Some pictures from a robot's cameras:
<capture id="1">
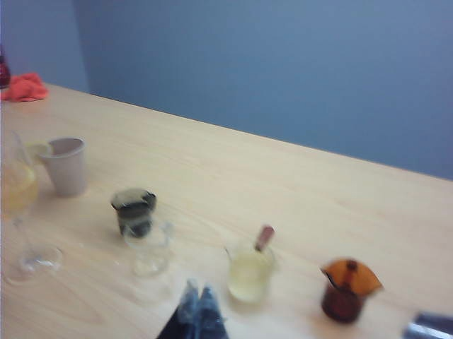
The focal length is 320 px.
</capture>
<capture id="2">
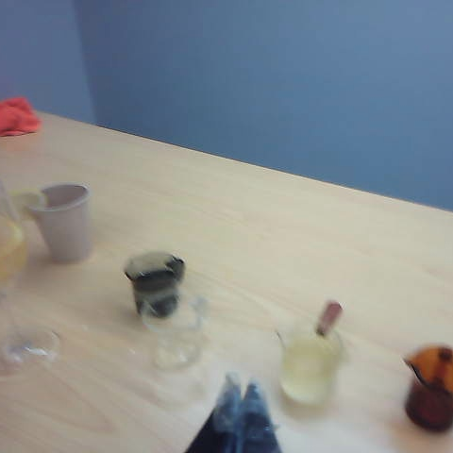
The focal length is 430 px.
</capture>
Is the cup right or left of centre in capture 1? left
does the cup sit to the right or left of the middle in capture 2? left
